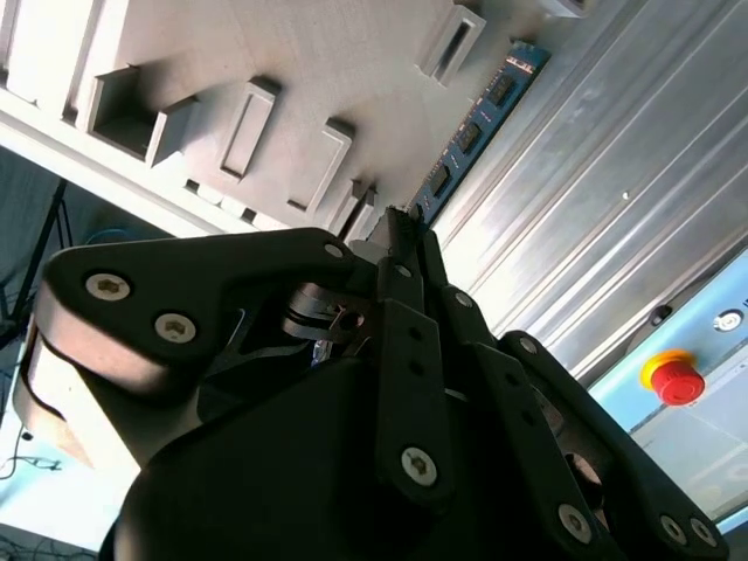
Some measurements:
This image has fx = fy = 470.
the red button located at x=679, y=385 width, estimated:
0.030 metres
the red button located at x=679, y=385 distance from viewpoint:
0.294 metres
